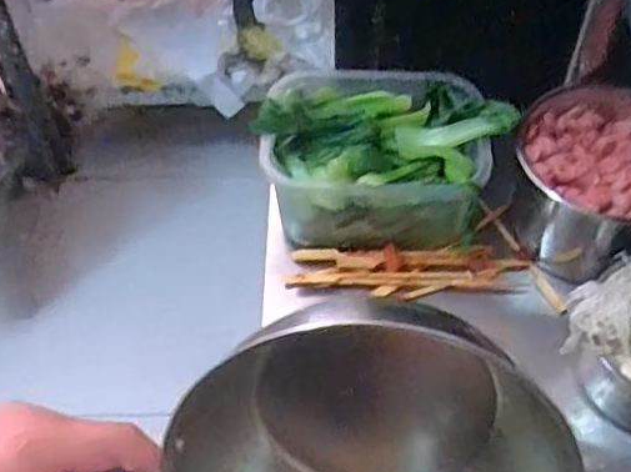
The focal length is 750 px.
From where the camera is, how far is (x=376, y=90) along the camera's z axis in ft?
2.214

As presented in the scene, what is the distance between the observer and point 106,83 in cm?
167.7

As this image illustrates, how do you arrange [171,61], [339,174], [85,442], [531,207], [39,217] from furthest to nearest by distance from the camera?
[39,217] > [171,61] > [531,207] > [339,174] > [85,442]

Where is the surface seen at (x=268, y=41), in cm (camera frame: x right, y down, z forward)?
(-10.0, -41.3, 160.5)

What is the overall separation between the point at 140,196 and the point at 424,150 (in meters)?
1.348

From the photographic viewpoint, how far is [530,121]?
2.131 ft

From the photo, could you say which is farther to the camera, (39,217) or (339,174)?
(39,217)

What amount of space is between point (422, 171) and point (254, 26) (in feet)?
3.502

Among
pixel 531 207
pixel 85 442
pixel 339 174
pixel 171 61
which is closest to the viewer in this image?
pixel 85 442

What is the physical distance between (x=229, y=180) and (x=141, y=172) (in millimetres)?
214

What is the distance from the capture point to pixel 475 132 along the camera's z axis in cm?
62.1

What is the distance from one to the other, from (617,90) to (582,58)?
4.5cm

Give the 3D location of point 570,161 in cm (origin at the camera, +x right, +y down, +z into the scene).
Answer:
(22.1, -6.5, 64.2)

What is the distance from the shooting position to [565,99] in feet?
2.187

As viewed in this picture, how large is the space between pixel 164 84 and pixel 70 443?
138.3cm

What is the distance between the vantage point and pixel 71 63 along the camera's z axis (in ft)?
5.351

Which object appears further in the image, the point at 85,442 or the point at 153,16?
the point at 153,16

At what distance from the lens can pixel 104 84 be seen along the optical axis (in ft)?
5.506

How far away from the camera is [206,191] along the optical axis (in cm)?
190.8

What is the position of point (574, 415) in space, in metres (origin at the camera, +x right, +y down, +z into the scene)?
(0.208, 0.144, 0.596)

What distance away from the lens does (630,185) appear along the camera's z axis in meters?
0.623

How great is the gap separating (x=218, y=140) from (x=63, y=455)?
1628 millimetres
